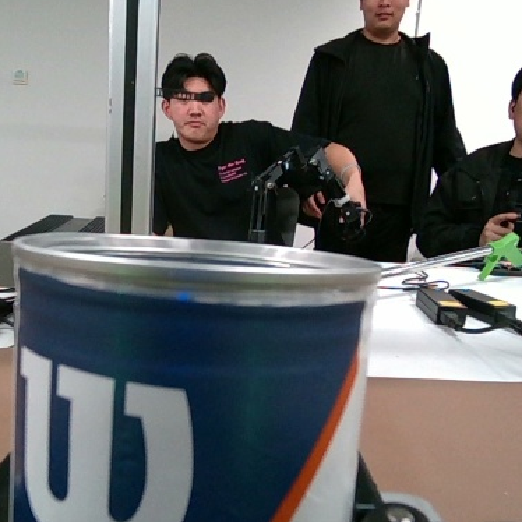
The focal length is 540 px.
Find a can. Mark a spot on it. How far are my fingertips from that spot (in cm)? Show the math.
Where the fingertips would meet: pixel (190, 471), depth ≈ 16.4 cm
Can: pixel (190, 371), depth ≈ 8.3 cm
Forward = object depth - fingertip depth = 8.3 - 16.4 = -8.1 cm
Right of the fingertips ≈ 0.5 cm
Down from the fingertips ≈ -4.6 cm
Straight-line distance = √(forward² + right² + down²) = √((-8.1)² + 0.5² + (-4.6)²) = 9.3 cm
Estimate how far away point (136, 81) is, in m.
0.459
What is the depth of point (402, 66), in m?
1.700
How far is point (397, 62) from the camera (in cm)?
169.9
